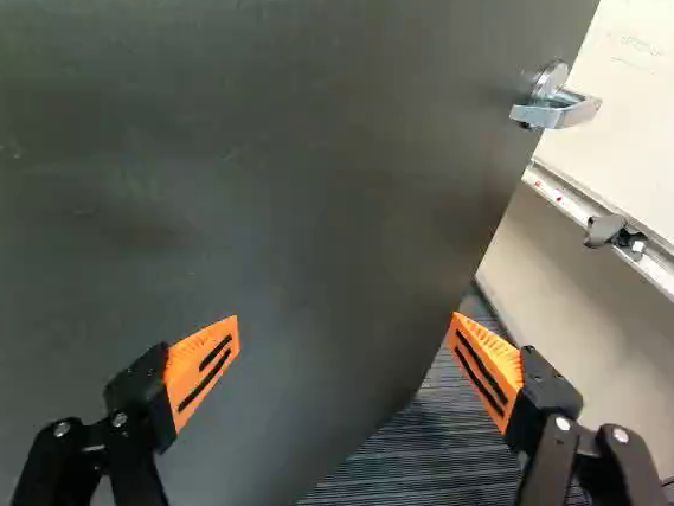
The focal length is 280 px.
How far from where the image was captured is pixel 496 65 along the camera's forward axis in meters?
0.304

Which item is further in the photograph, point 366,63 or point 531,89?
point 531,89

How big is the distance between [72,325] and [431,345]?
0.775 metres

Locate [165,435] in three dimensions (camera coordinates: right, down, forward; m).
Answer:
(-0.072, 0.076, 0.115)

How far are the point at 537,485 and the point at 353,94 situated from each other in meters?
0.243

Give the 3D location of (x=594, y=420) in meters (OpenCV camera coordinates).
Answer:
(0.836, 0.543, 0.879)

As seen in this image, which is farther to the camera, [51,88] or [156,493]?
[51,88]

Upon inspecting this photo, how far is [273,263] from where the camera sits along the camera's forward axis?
261 millimetres

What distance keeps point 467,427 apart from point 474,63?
42.88 inches

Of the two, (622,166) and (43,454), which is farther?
(622,166)

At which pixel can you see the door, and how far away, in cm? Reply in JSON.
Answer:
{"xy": [210, 162], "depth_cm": 18.2}

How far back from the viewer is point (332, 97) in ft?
0.691

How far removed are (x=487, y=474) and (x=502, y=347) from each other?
103.1 centimetres

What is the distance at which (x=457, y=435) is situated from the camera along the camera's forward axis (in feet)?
3.071

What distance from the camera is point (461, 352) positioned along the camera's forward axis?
0.541 ft

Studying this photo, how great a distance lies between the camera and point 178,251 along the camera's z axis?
0.200 metres

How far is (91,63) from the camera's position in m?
0.128

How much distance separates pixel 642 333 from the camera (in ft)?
2.517
